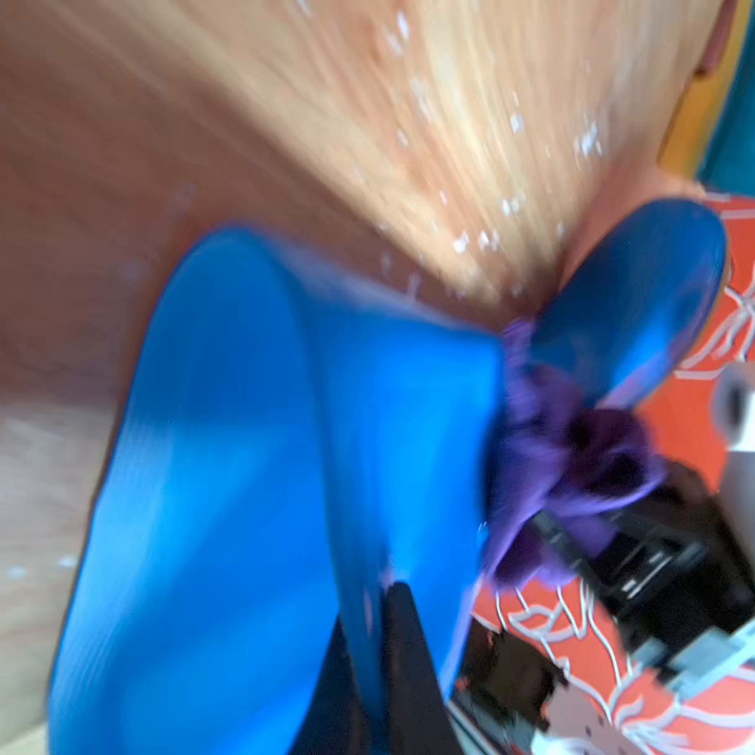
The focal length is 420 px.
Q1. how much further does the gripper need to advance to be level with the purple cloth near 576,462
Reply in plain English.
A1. 11.7 centimeters more.

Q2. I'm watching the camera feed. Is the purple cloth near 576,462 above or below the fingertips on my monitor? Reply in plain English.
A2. In the picture, the purple cloth near 576,462 is above the fingertips.

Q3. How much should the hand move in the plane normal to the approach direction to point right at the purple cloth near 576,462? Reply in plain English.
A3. It's 10.7 centimeters right and 5.7 centimeters down in the gripper's frame.

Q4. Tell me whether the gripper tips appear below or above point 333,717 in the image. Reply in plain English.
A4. In the image, the gripper tips are above point 333,717.

